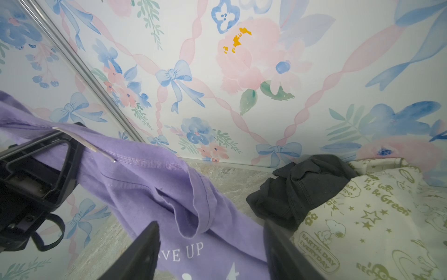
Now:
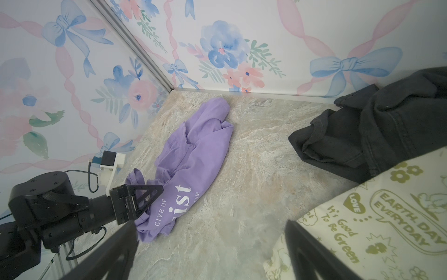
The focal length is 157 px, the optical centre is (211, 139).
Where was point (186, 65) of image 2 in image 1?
[168, 139]
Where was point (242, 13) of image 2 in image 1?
[211, 115]
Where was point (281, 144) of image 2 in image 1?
[243, 204]
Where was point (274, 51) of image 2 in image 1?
[233, 138]
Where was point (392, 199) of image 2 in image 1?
[307, 237]
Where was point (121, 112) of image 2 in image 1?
hidden
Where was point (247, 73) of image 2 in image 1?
[216, 149]
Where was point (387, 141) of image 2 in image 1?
[300, 200]
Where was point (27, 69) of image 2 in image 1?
hidden
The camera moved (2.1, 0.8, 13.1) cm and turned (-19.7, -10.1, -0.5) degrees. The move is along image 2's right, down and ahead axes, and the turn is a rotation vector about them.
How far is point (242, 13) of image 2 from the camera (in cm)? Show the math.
Same point in image 1: (211, 115)
Lens distortion: small, but non-square pixels can throw off triangulation
Estimated depth ≈ 35.2 cm
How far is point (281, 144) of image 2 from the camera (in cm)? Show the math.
Same point in image 1: (243, 204)
Lens distortion: small, but non-square pixels can throw off triangulation
Estimated depth ≈ 39.2 cm
